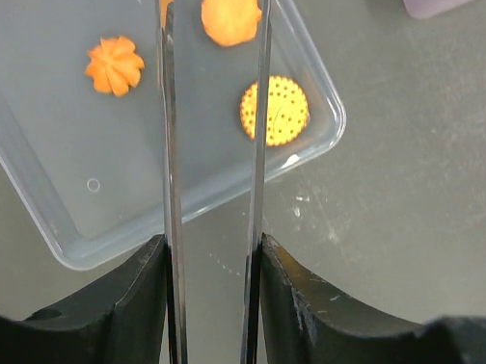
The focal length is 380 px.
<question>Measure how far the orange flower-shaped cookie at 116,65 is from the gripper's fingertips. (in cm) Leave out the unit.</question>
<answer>17.8</answer>
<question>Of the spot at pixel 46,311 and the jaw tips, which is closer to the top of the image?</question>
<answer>the jaw tips</answer>
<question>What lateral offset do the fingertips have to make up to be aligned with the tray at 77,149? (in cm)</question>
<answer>left by 10.7</answer>
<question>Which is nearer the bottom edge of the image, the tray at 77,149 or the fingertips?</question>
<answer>the fingertips</answer>
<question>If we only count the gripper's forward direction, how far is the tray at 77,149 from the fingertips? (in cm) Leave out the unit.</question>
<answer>13.7</answer>
